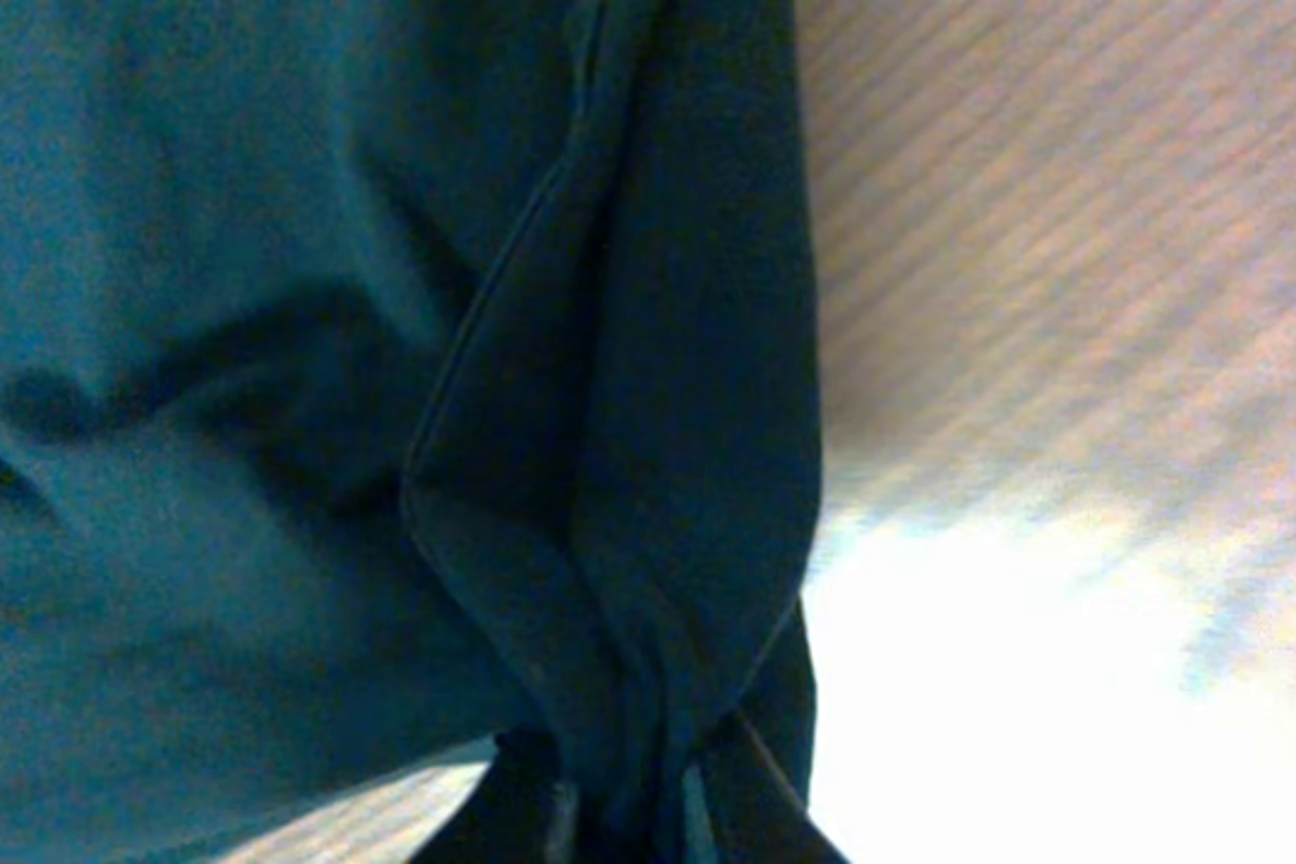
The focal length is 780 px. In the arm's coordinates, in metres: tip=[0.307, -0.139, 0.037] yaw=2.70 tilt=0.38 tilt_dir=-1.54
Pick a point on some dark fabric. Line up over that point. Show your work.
Dark fabric: at (344, 368)
Spot straight below the gripper: (681, 594)
Offset right in the image ~ -0.067 m
Offset up in the image ~ 0.041 m
Image right, in the arm's axes = (cos(yaw), sin(yaw)) = (cos(2.70), sin(2.70)) = (-0.904, 0.427)
Image up, in the arm's axes = (-sin(yaw), cos(yaw)) = (-0.427, -0.904)
Move = offset right * image right + offset up * image up = -0.067 * (-0.904, 0.427) + 0.041 * (-0.427, -0.904) = (0.043, -0.066) m
New position = tip + move = (0.307, -0.139) + (0.043, -0.066) = (0.350, -0.205) m
Length of the move = sqrt(0.043**2 + (-0.066)**2) = 0.079 m
Already lined up (within 0.02 m)? 0.079 >= 0.02, so no
